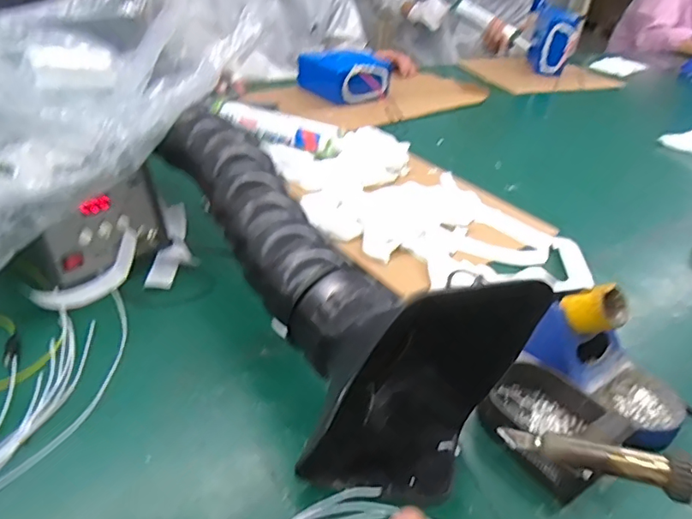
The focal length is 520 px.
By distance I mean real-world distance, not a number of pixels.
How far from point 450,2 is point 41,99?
1383mm

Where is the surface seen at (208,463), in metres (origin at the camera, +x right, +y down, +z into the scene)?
(-0.095, 0.142, 0.360)

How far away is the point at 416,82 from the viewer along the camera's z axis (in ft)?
3.779

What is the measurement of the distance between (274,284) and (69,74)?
0.956 ft

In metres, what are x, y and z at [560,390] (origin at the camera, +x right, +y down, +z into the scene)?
(0.171, 0.104, 0.414)

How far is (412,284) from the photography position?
0.542 meters

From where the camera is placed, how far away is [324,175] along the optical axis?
2.357ft

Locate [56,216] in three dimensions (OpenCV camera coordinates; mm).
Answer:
(-259, -39, 464)

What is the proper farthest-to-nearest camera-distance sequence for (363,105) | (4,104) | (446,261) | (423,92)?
1. (423,92)
2. (363,105)
3. (446,261)
4. (4,104)

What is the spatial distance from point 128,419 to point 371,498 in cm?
20.4

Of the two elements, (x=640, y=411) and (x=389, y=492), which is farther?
(x=640, y=411)

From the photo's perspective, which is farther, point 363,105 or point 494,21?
point 494,21

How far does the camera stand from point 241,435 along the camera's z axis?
0.378 meters

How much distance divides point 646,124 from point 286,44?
903 mm

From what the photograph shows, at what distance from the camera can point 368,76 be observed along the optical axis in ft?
3.205

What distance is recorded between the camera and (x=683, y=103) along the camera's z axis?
1.350 m

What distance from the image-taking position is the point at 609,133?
1.238 metres

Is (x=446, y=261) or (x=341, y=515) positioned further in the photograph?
(x=446, y=261)

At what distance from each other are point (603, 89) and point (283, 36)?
782mm

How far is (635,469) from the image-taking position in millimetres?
199

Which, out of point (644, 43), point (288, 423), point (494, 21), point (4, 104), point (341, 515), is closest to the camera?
point (341, 515)

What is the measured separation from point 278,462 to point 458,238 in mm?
360

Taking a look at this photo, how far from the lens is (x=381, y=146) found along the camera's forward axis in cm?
77.1
